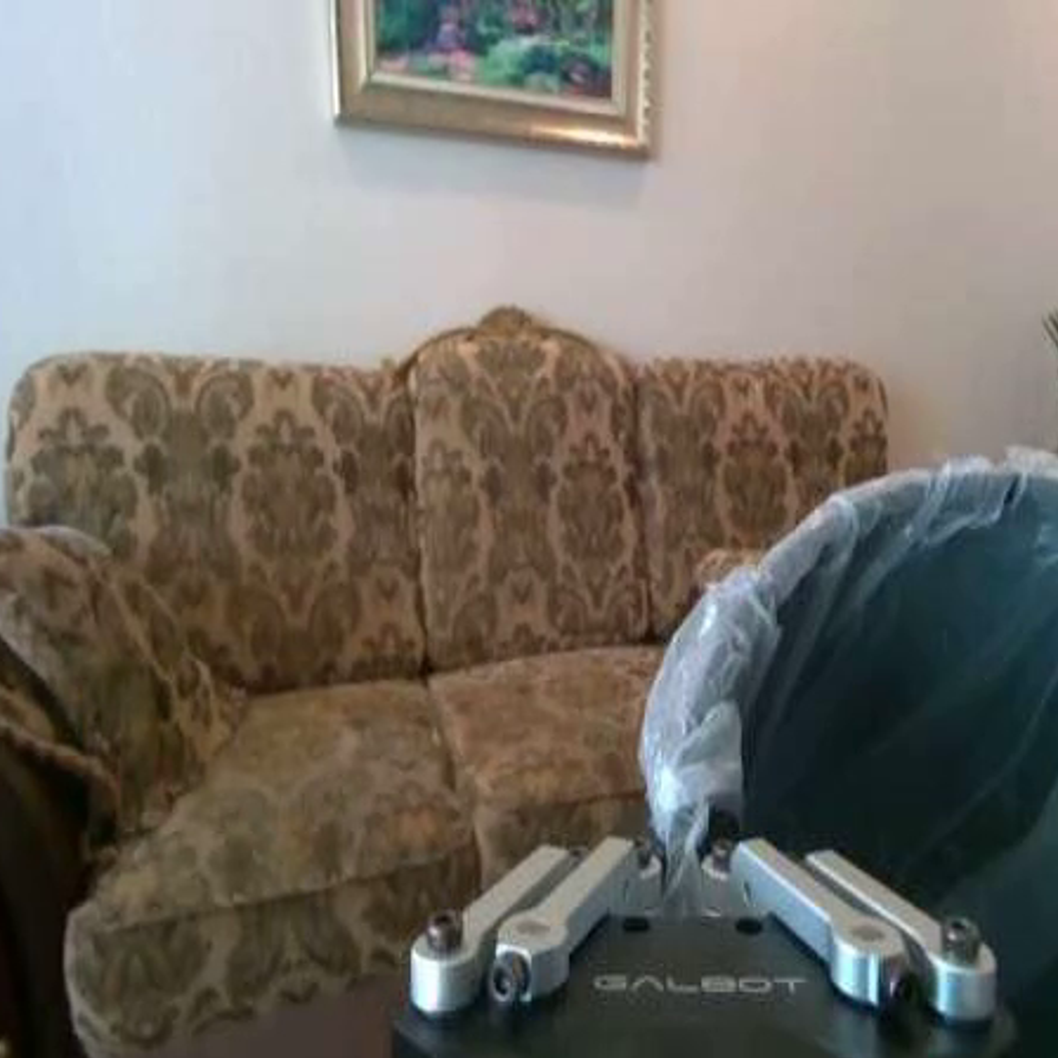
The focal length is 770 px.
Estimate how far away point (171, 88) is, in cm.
168.9
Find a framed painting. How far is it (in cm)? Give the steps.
Pixel: (549, 72)
Opposite edges: (338, 79), (650, 79)
Span in the image = 650 − 338 = 312 px
True span ≈ 78.6 cm
Depth = focal length × true span ÷ span in the image = 770 × 78.6 ÷ 312 = 194.0 cm
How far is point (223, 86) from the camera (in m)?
1.72
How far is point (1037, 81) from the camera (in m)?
2.58
